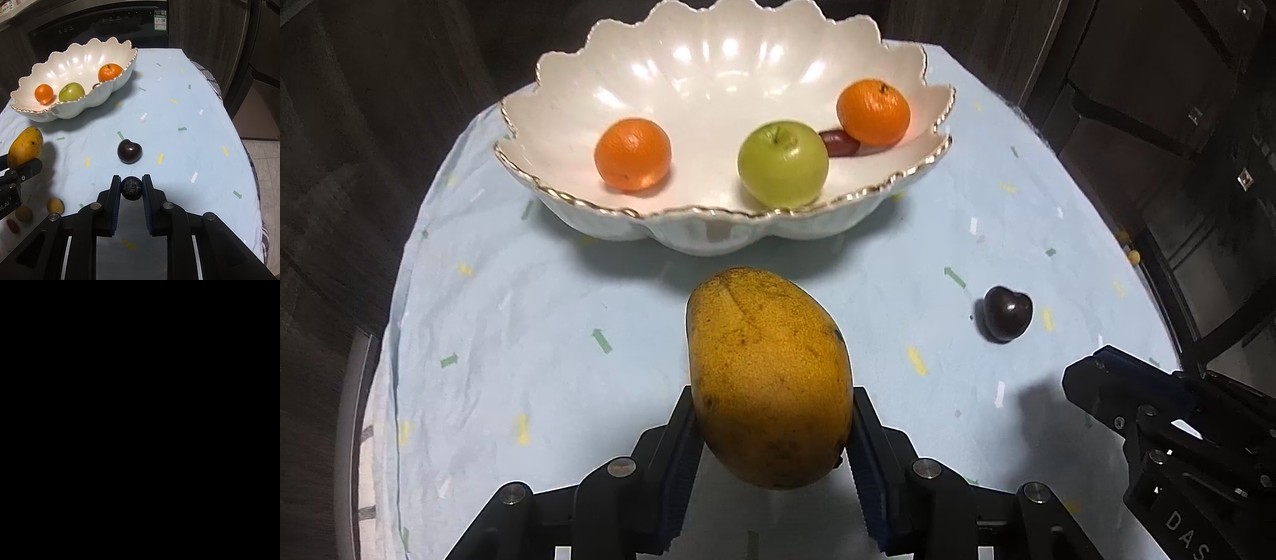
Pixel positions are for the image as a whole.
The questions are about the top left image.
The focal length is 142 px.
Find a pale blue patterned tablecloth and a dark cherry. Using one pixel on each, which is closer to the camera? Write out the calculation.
Pale blue patterned tablecloth: pixel (174, 122), depth ≈ 20.3 cm
Dark cherry: pixel (129, 151), depth ≈ 16.4 cm
Comparison: 16.4 < 20.3
Closer: dark cherry
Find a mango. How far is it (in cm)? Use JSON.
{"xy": [25, 148], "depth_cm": 13.1}
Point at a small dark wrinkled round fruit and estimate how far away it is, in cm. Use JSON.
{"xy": [131, 189], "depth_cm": 11.0}
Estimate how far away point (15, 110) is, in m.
0.18
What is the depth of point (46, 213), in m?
0.14
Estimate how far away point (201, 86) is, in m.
0.24
